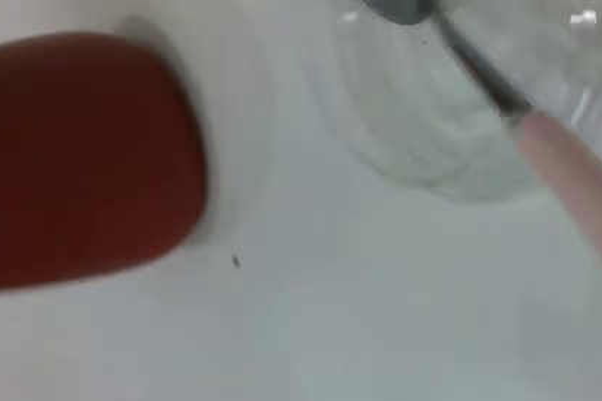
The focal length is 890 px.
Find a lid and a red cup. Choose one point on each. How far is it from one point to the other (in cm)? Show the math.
Lid: pixel (484, 41), depth ≈ 21.5 cm
Red cup: pixel (54, 155), depth ≈ 29.0 cm
Offset in the image plane ≈ 13.1 cm
Depth offset = 29.0 − 21.5 = 7.5 cm
Straight-line distance = √(offset in the image plane² + depth offset²) = √(13.1² + 7.5²) = 15.1 cm
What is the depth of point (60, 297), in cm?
50.7
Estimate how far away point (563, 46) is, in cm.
19.8
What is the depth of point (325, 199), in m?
0.285
